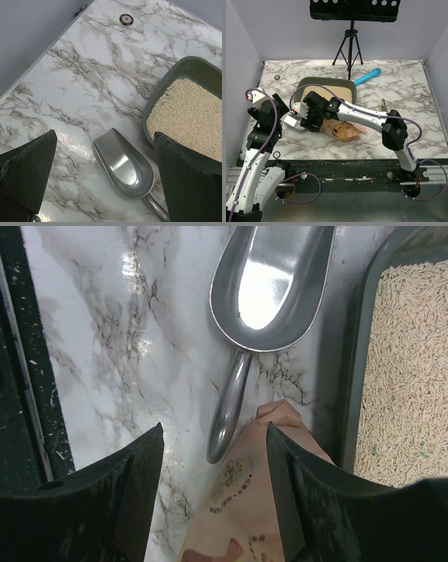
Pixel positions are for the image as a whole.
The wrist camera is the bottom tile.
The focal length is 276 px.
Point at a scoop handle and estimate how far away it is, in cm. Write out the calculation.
Pixel: (228, 405)
Endpoints: (213, 463), (245, 351)
Size in pixels = sqrt((245 - 213)^2 + (463 - 351)^2) = 116 px
Physical size: about 9.2 cm
Depth = focal length * physical size / size in pixels = 276 * 9.2 / 116 = 21.9 cm
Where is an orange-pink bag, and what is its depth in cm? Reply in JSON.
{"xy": [259, 506], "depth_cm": 17.0}
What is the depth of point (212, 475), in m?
0.266
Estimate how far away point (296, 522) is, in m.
0.085
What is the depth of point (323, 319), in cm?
23.9
